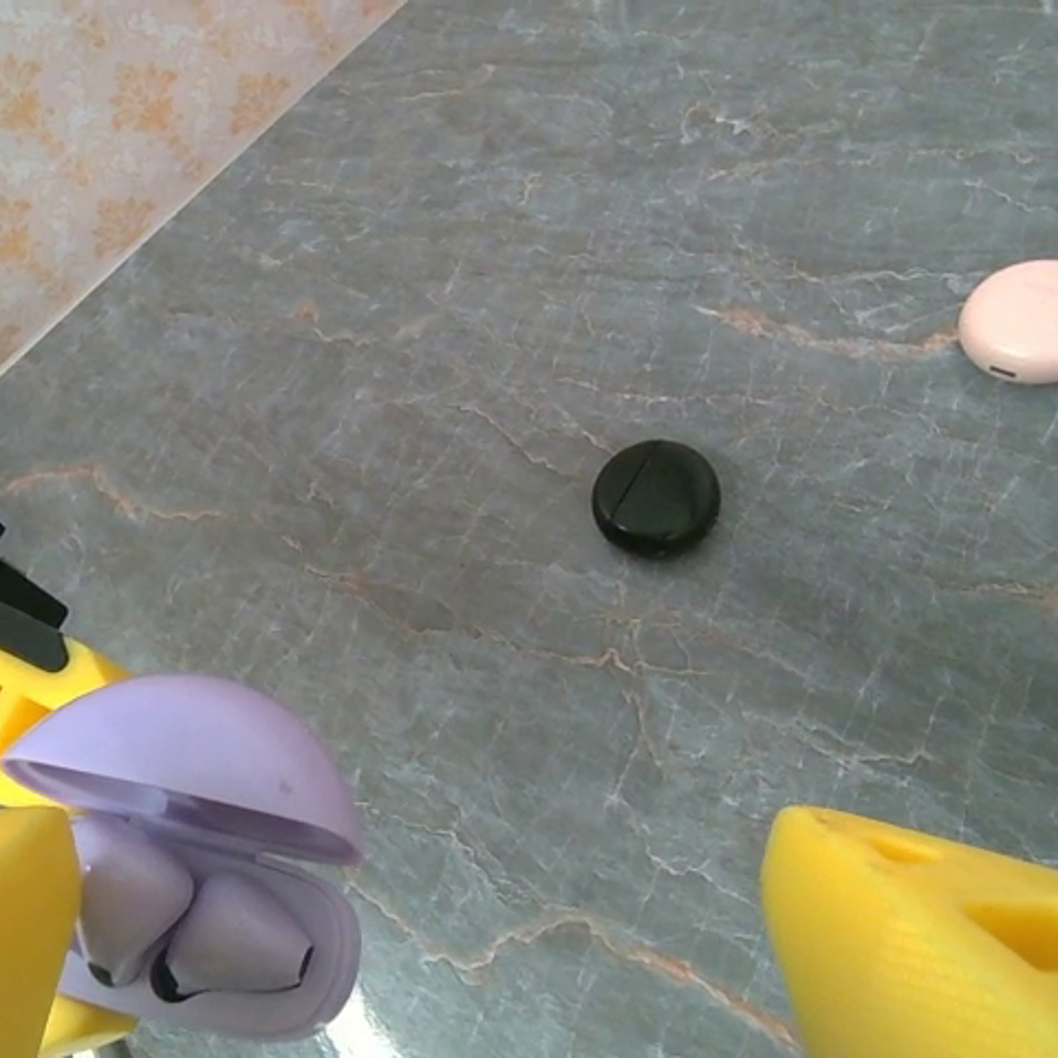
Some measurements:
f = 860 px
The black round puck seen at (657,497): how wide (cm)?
I'd estimate 4.8 centimeters.
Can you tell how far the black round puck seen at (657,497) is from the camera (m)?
Somewhere near 0.333 meters.
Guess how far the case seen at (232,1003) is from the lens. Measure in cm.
The camera is 10.3 centimeters from the case seen at (232,1003).
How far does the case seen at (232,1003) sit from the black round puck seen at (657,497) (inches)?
10.5 inches
